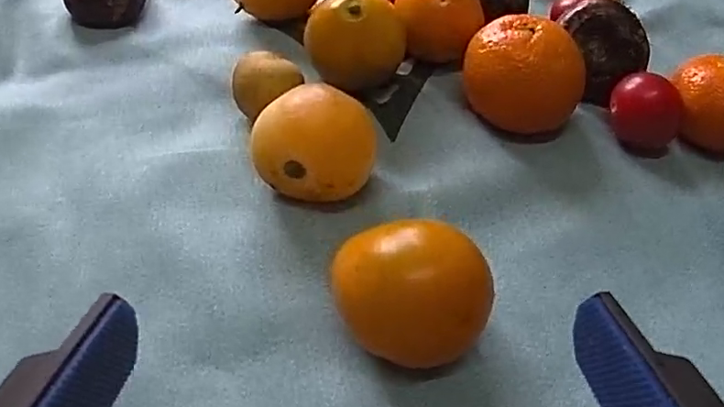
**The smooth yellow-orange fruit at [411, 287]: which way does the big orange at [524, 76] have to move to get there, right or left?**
left

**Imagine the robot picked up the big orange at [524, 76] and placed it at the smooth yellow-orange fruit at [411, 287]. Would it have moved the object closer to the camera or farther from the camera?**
closer

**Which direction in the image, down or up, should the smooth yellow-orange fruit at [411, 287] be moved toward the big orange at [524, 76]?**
up

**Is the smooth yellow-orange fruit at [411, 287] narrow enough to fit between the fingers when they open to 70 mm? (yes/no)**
Yes

